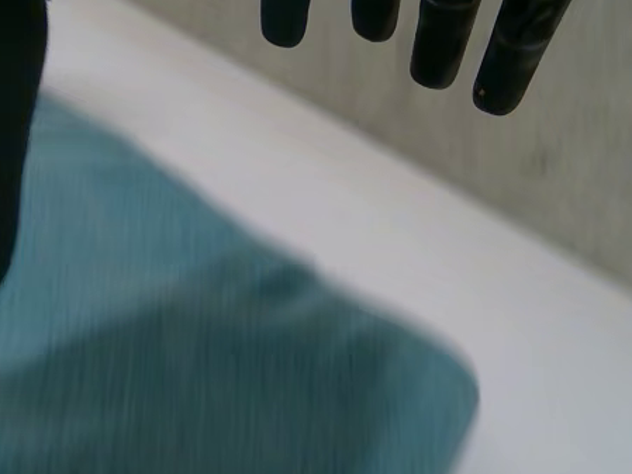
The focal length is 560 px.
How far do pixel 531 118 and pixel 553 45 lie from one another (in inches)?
2.91

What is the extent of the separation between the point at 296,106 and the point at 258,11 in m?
0.139

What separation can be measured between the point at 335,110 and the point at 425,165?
13.1 centimetres

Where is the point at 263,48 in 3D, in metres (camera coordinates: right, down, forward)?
(-0.068, -0.245, 0.717)

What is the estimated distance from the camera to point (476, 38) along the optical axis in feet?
1.985

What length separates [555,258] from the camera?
0.600m

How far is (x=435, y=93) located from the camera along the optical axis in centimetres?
63.9

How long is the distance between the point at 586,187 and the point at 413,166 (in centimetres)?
18.1

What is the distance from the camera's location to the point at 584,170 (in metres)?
0.594

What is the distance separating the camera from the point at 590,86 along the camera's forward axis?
57.3 centimetres

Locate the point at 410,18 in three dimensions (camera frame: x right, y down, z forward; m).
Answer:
(0.104, -0.243, 0.628)

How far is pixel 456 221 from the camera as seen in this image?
0.567 m

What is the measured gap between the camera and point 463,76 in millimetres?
620

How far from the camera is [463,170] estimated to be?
25.45 inches

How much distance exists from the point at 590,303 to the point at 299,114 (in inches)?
14.42

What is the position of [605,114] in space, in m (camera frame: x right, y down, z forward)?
(0.285, -0.121, 0.573)

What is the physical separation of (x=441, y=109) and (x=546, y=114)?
10.9 centimetres

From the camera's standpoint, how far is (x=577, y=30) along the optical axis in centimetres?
56.5
